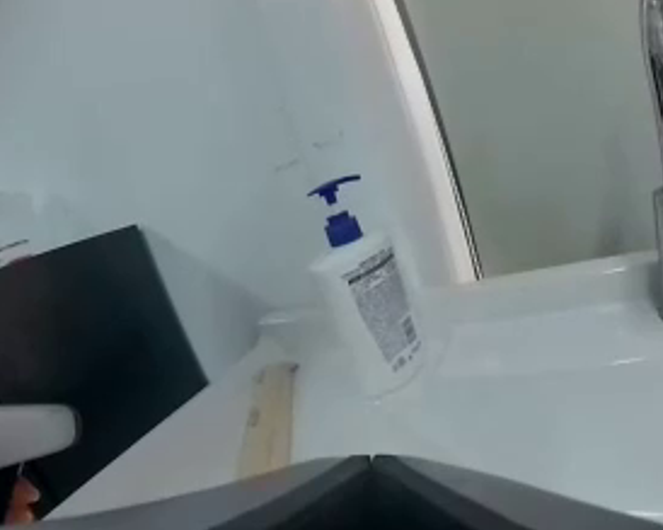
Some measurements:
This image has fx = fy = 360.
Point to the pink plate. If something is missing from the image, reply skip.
skip
